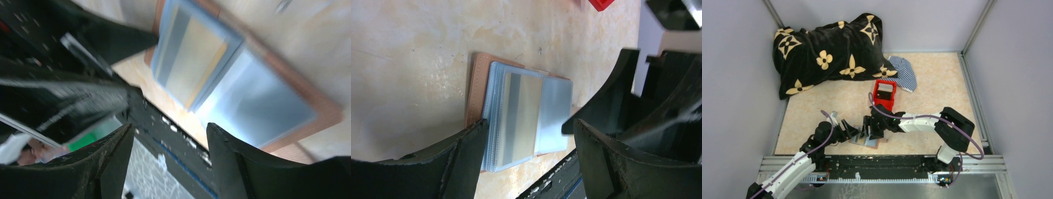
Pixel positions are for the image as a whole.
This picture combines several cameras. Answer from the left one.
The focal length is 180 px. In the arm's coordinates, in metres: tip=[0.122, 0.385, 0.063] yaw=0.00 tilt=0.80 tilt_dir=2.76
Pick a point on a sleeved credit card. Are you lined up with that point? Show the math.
Sleeved credit card: pixel (194, 70)
Spot straight below the gripper: (202, 103)
Gap right in the picture ≈ -0.009 m
Gap up in the picture ≈ 0.034 m
Picture right, in the arm's axes = (cos(yaw), sin(yaw)) = (cos(0.00), sin(0.00)) = (1.000, 0.000)
Picture up, in the arm's axes = (-sin(yaw), cos(yaw)) = (0.000, 1.000)
Move = gap right × picture right + gap up × picture up = -0.009 × (1.000, 0.000) + 0.034 × (0.000, 1.000) = (-0.009, 0.034) m
Target = tip + move = (0.122, 0.385) + (-0.009, 0.034) = (0.113, 0.419) m
Distance to move = √((-0.009)² + 0.034²) = 0.035 m
Lined up (within 0.02 m)? 0.035 ≥ 0.02, so no
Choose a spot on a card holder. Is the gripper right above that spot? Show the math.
Card holder: pixel (322, 116)
Spot straight below the gripper: (202, 103)
Gap right in the picture ≈ 0.087 m
Gap up in the picture ≈ 0.031 m, after correcting for the viewing angle (in raw pixels, the point is below the landing spot)
Picture right, in the arm's axes = (cos(yaw), sin(yaw)) = (cos(0.00), sin(0.00)) = (1.000, 0.000)
Picture up, in the arm's axes = (-sin(yaw), cos(yaw)) = (0.000, 1.000)
Move = gap right × picture right + gap up × picture up = 0.087 × (1.000, 0.000) + 0.031 × (0.000, 1.000) = (0.087, 0.031) m
Target = tip + move = (0.122, 0.385) + (0.087, 0.031) = (0.209, 0.416) m
Distance to move = √(0.087² + 0.031²) = 0.092 m
Lined up (within 0.02 m)? 0.092 ≥ 0.02, so no
